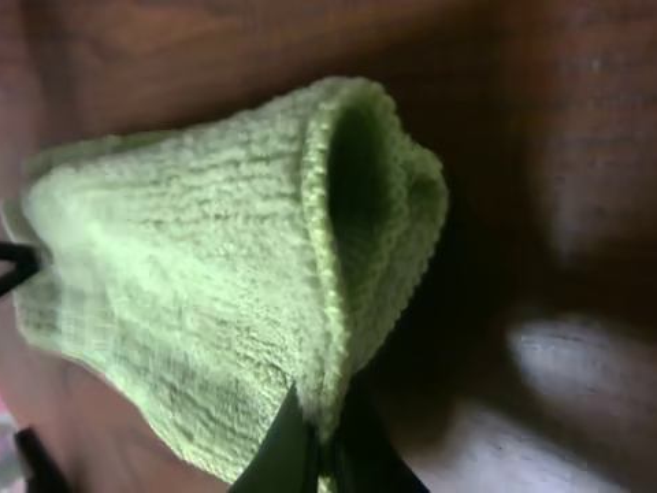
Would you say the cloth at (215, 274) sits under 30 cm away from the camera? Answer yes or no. yes
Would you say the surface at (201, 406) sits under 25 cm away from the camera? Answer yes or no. yes
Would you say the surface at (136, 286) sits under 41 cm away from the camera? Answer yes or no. yes
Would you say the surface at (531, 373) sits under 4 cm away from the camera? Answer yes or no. no
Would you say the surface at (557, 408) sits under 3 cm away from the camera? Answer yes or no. no
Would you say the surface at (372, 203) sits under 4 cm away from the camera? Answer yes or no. no
